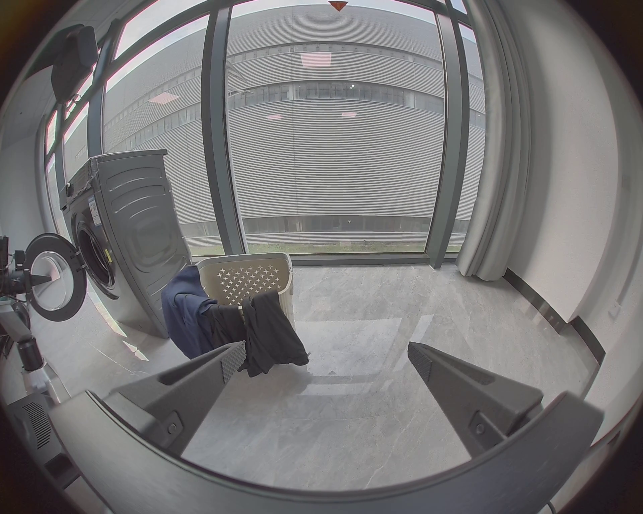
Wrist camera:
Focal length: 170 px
**Determine whether the spot at pixel column 185, row 337 or the spot at pixel column 341, row 249 is closer to the camera.**
spot at pixel column 185, row 337

**How far from the camera would you say the spot at pixel column 362, row 276 is (meters)? Leave out the unit.**
1.123

**Need depth of the spot at pixel column 192, row 154 from the camera. [meters] Leave out the unit.**
0.887

